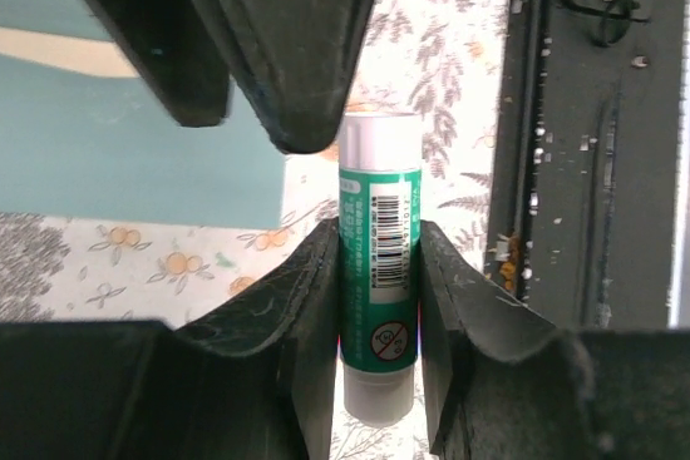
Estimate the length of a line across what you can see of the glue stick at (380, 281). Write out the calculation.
Actual span ≈ 7.5 cm
Opposite edges: (380, 113), (380, 426)
Span in the image = 426 - 113 = 313 px
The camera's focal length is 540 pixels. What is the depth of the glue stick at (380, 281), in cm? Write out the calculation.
Distance from the camera = focal length * actual span / span in the image = 540 * 7.5 / 313 = 12.9 cm
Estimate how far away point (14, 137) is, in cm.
30.1
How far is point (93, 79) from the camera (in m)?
0.31
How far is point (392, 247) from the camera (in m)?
0.12
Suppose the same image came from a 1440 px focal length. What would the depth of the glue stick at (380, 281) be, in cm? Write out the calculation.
Distance from the camera = focal length * actual span / span in the image = 1440 * 7.5 / 313 = 34.5 cm
